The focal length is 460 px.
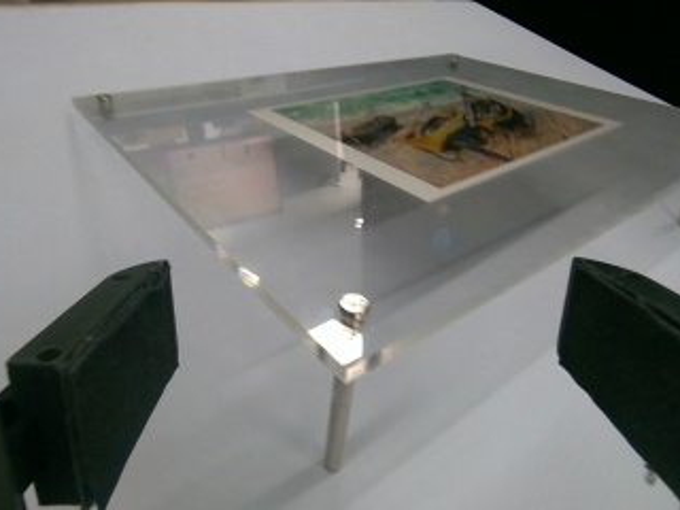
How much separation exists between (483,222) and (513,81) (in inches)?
9.41

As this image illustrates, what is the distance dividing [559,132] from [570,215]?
0.340 feet

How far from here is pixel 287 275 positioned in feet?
0.43

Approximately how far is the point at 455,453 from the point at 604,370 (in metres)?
0.10

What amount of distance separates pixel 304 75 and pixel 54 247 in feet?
0.72

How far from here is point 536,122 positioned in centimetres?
27.2

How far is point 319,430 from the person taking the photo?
16.1cm

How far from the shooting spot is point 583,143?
0.809 ft

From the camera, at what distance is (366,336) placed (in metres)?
0.11

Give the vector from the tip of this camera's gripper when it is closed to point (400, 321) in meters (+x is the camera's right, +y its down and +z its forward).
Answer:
(0.011, 0.009, 0.003)

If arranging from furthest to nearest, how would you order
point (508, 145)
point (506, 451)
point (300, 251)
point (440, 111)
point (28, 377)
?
1. point (440, 111)
2. point (508, 145)
3. point (506, 451)
4. point (300, 251)
5. point (28, 377)

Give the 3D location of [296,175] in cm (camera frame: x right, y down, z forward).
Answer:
(-1.8, -3.3, 18.8)

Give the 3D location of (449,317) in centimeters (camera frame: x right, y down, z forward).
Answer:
(2.8, 1.6, 12.2)

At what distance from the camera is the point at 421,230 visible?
0.16 m

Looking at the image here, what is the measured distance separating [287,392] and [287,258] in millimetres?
58

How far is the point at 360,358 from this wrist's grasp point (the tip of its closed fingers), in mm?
18

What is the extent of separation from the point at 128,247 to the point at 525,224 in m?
0.16

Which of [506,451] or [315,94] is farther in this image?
[315,94]

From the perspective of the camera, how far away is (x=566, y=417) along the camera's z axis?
18.8 centimetres

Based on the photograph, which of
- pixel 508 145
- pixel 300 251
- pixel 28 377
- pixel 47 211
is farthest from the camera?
pixel 508 145

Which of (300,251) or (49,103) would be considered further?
(49,103)

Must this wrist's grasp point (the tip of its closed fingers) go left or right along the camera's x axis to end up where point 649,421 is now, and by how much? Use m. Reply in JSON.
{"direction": "right", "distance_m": 0.046}

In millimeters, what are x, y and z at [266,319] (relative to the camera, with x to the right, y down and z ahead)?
(-30, 27, 189)

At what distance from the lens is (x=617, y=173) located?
0.22m

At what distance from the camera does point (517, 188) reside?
0.633 ft

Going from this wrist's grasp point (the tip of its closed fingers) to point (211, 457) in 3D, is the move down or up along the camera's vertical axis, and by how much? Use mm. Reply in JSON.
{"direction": "down", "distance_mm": 58}

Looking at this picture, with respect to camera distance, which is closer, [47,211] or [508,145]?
[47,211]
